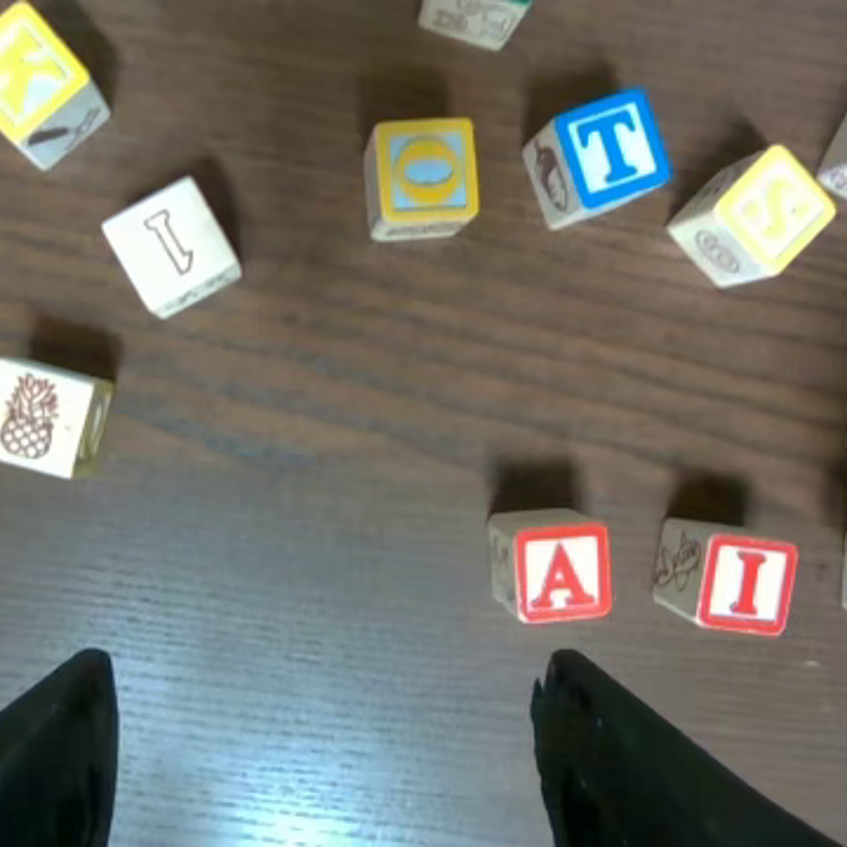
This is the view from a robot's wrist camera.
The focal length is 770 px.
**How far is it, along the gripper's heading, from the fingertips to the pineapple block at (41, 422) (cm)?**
13.0 cm

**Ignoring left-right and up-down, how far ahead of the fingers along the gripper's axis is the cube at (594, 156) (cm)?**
17.1 cm

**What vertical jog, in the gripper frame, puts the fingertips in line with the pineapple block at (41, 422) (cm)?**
2.6 cm down

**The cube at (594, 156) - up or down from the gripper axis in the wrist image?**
Up

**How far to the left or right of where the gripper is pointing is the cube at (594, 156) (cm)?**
8.3 cm to the right

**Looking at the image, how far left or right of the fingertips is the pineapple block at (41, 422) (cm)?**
8.1 cm to the left

